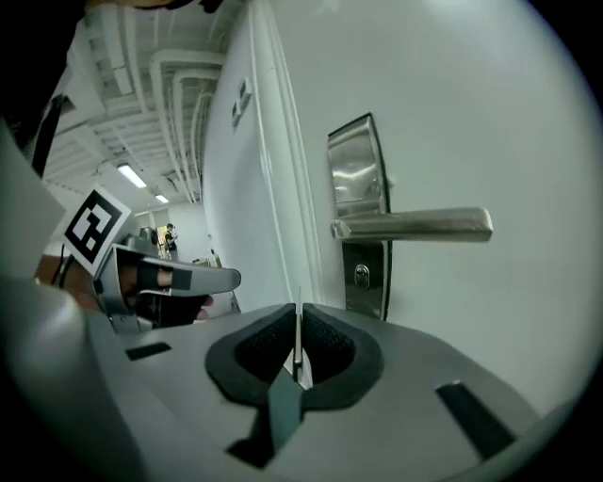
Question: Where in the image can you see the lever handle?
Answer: (415, 225)

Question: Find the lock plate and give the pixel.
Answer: (357, 170)

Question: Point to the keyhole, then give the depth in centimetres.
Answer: (363, 274), 17.9 centimeters

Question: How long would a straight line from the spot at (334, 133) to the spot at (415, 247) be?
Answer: about 17.7 centimeters

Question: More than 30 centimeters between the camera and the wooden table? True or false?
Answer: I don't see a wooden table.

